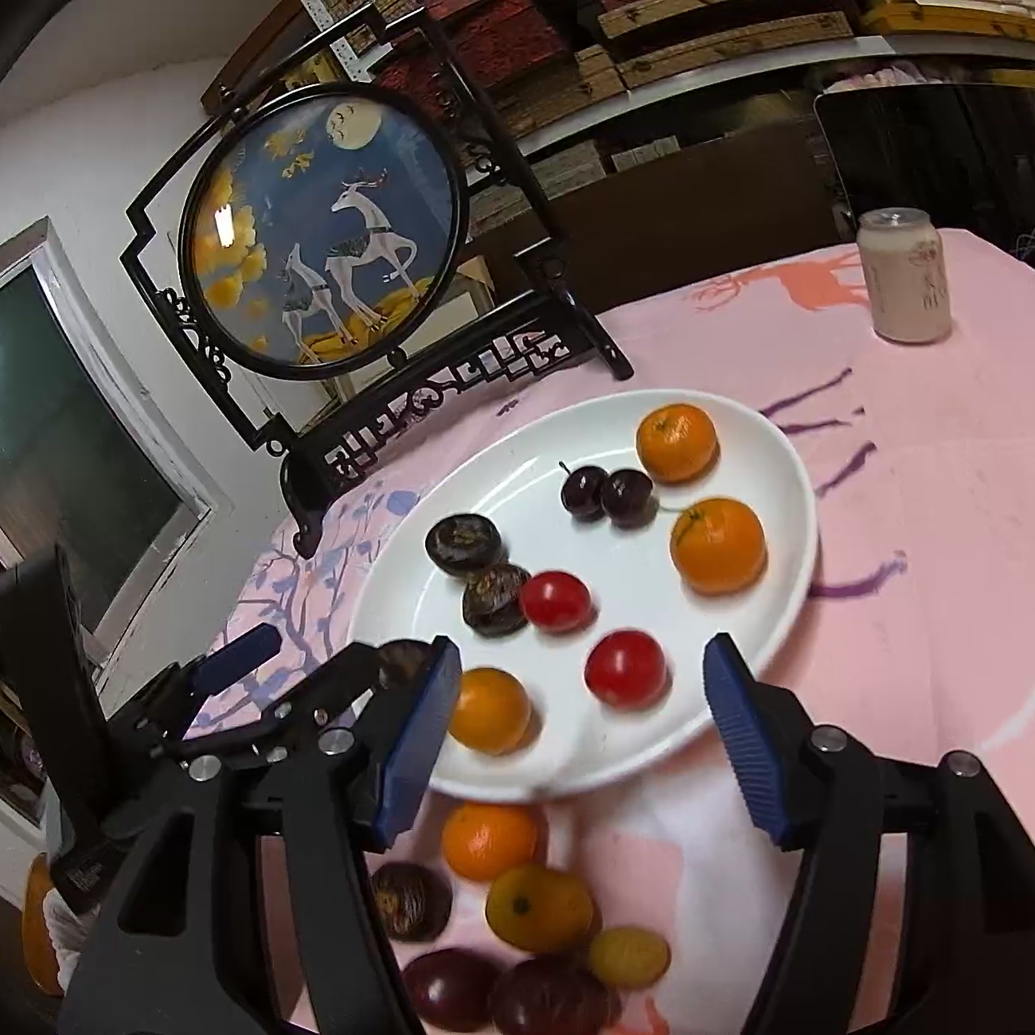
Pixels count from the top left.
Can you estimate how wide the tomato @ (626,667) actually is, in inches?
1.3in
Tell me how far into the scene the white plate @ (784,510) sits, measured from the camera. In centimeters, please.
20.6cm
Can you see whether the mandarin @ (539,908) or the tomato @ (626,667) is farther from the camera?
the tomato
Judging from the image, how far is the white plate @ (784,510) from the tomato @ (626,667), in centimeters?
10.0cm
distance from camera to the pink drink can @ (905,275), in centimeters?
24.2cm
